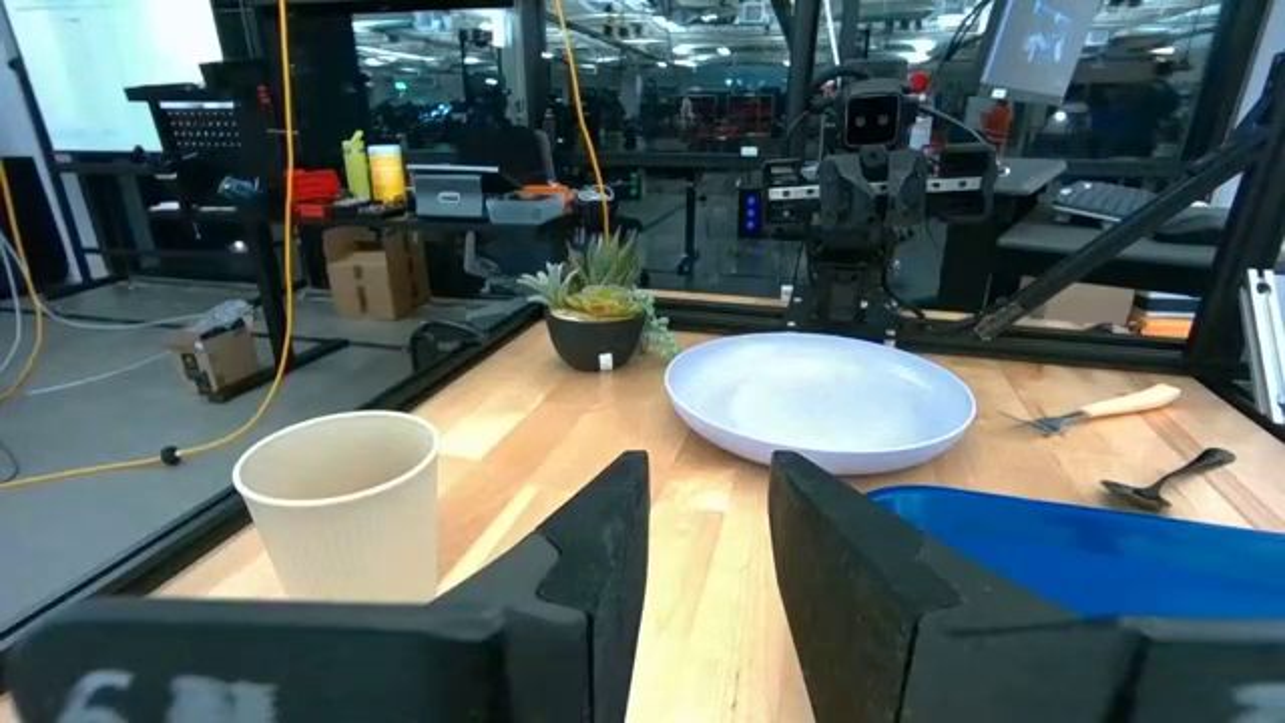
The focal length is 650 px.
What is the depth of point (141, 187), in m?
3.515
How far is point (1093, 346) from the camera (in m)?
0.705
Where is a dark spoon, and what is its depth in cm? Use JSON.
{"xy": [1211, 458], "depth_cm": 48.5}
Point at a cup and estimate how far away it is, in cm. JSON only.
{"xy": [346, 543], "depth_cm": 26.4}
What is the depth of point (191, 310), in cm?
355.0
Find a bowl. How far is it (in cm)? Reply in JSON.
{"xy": [840, 400], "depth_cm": 60.1}
